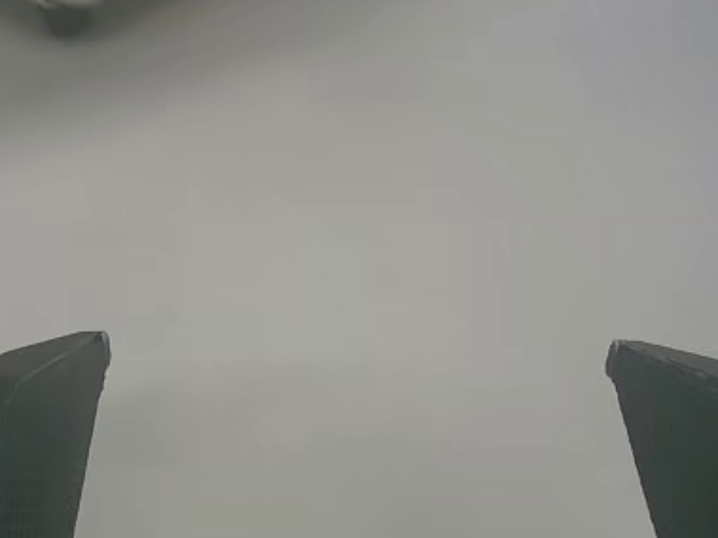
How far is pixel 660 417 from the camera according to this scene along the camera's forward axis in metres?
0.090

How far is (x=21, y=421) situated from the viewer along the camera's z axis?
0.229 feet

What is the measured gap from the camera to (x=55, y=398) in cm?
7.9

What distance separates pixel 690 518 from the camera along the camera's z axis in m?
0.082

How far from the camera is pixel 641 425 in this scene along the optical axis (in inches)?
3.69

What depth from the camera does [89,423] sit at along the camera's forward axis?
0.090 m

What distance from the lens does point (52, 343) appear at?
87mm
